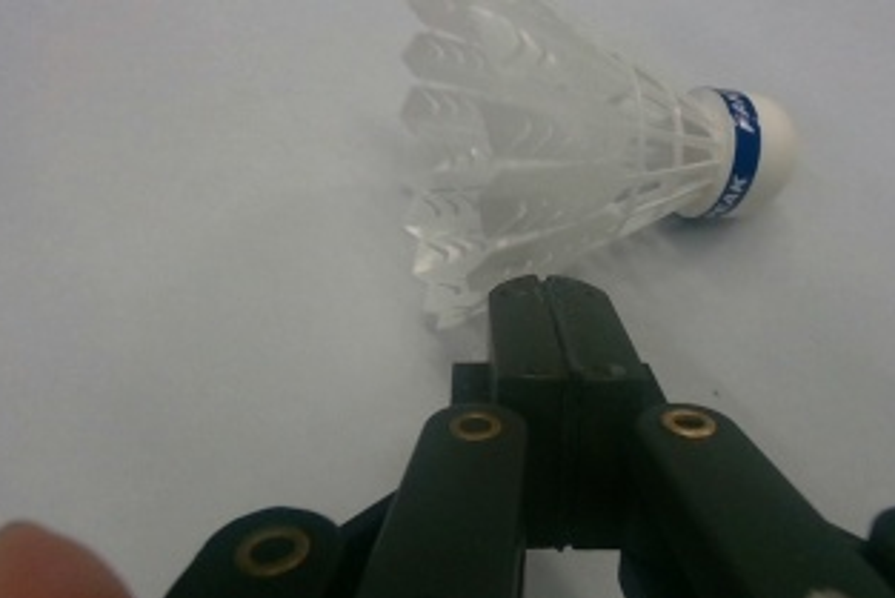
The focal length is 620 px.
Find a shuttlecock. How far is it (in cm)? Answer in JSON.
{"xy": [579, 150], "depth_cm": 10.9}
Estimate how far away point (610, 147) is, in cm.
10.9
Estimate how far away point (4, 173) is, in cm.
15.2
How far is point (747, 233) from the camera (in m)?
0.138
